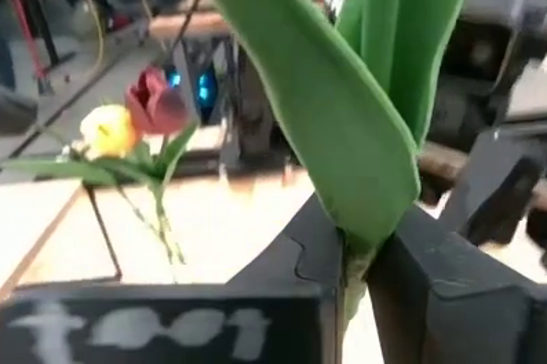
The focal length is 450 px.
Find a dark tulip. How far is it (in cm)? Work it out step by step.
Position in the image: (155, 104)
Edge pixels: (140, 74), (168, 134)
Size in pixels = √((168 - 140)² + (134 - 74)²) = 66 px
Actual size ≈ 4.3 cm
Depth = focal length × actual size / size in pixels = 450 × 4.3 / 66 = 29.3 cm
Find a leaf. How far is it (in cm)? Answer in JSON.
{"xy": [81, 170], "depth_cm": 36.2}
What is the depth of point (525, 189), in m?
0.197
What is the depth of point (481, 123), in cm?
22.1
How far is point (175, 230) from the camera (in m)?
0.628
